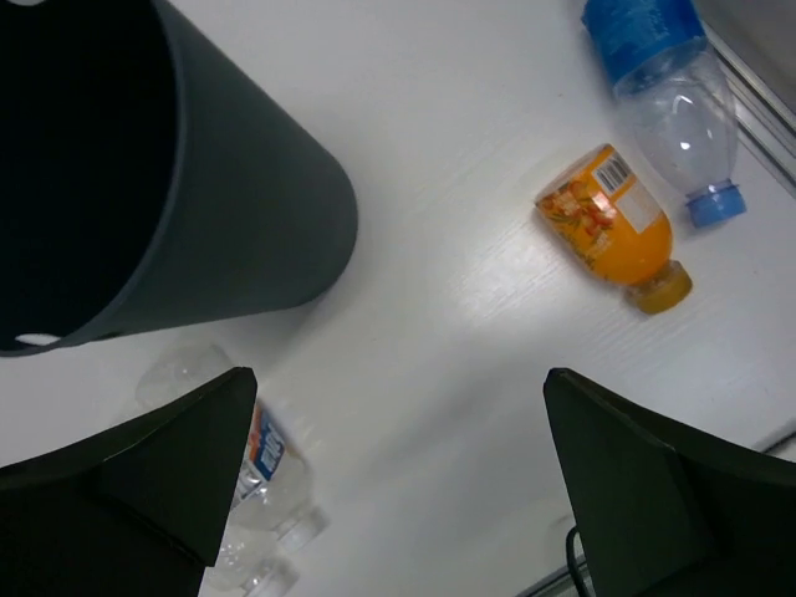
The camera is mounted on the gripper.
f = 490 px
(1) Relative to the hand, does the small orange bottle fall on the left or right? Return JSON.
Solution: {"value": "right"}
(2) Would the hand remain short of the small orange bottle following a 220 millimeters forward move along its axis? Return JSON.
Solution: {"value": false}
